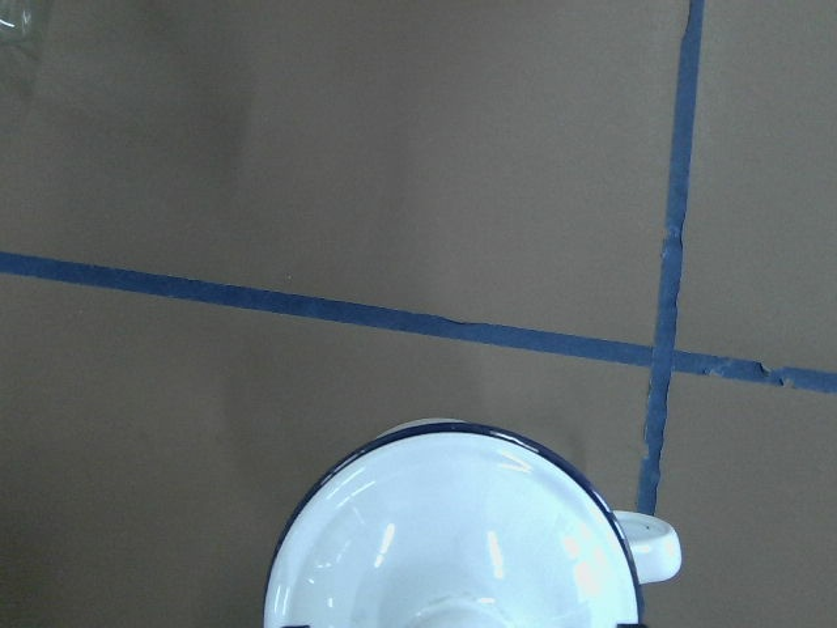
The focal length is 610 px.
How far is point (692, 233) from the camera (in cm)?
28.5
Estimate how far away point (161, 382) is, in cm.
27.8
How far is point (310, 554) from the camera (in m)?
0.172
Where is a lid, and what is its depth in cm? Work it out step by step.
Location: (449, 523)
Edges: (288, 525), (617, 525)
Size in pixels = 617 − 288 = 329 px
Real size ≈ 9.5 cm
Depth = focal length × real size / size in pixels = 610 × 9.5 / 329 = 17.6 cm
